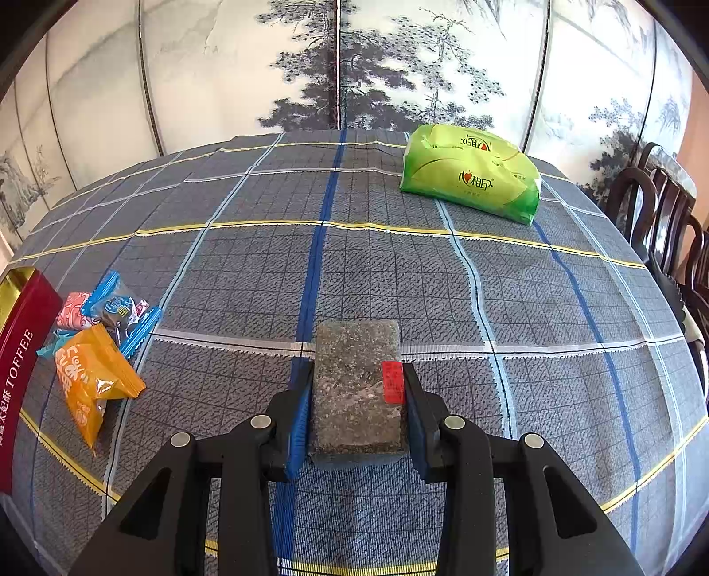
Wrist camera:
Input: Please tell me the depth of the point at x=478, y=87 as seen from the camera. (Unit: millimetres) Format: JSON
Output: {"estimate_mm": 430}
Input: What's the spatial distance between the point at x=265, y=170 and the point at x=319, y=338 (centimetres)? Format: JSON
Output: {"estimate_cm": 25.4}
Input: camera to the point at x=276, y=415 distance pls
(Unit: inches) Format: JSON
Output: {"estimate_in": 3.2}
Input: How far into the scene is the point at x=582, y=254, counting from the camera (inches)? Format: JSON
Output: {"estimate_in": 8.0}
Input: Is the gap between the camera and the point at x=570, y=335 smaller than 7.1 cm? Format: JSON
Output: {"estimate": false}
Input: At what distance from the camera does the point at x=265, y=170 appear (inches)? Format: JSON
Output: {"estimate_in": 11.1}
